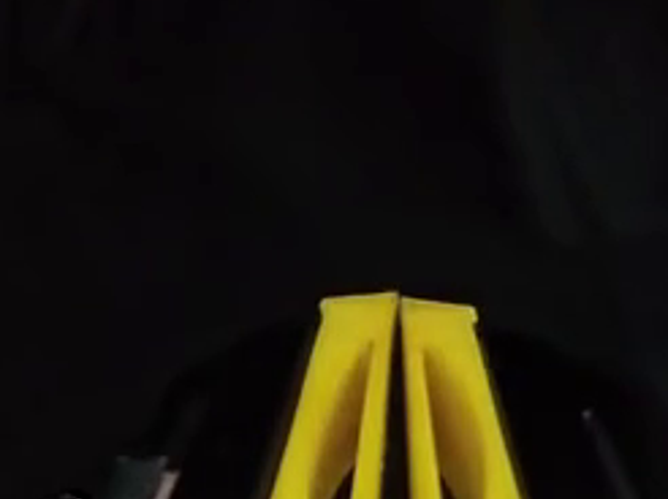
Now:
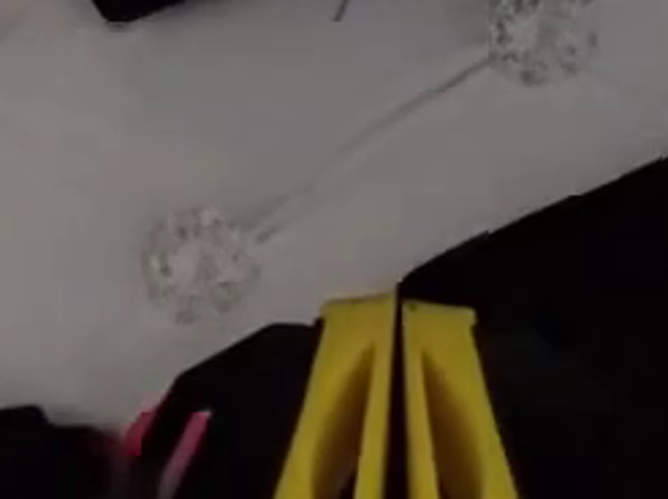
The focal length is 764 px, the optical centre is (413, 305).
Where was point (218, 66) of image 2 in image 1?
out of view
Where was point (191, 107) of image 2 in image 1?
out of view
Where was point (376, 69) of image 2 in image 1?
out of view
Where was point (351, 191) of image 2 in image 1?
out of view
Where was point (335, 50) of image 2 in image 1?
out of view
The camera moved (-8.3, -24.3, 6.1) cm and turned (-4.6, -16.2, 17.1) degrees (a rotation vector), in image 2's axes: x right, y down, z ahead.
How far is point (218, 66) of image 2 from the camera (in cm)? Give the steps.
In image 1: out of view, so can't triangulate
Estimated depth ≈ 23.2 cm
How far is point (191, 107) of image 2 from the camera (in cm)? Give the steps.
In image 1: out of view, so can't triangulate
Estimated depth ≈ 23.2 cm
